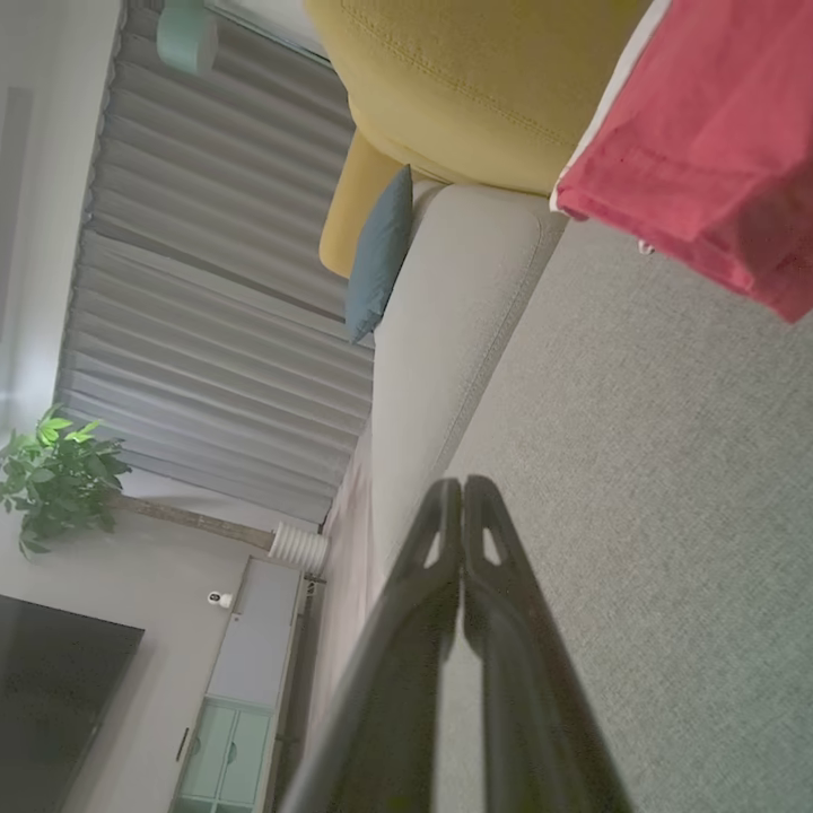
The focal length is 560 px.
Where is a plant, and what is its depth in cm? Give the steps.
Position in the image: (62, 466)
Edge pixels: (39, 421), (77, 528)
Span in the image = √((77 - 39)² + (528 - 421)²) = 114 px
Actual span ≈ 69.3 cm
Distance = focal length · actual span / span in the image = 560 · 69.3 / 114 = 340.4 cm
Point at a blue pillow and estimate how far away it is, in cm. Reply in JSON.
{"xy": [383, 241], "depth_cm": 170.0}
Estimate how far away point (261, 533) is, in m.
3.703
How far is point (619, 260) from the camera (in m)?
0.298
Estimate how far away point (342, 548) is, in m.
3.281
